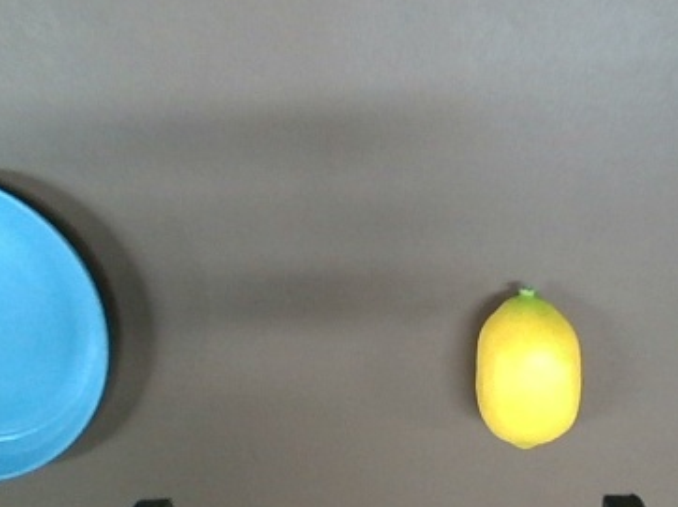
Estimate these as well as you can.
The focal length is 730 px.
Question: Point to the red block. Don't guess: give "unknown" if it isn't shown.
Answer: unknown

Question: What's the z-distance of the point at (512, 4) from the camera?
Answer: 0.391m

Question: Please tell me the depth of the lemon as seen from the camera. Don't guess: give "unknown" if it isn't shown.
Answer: 0.374m

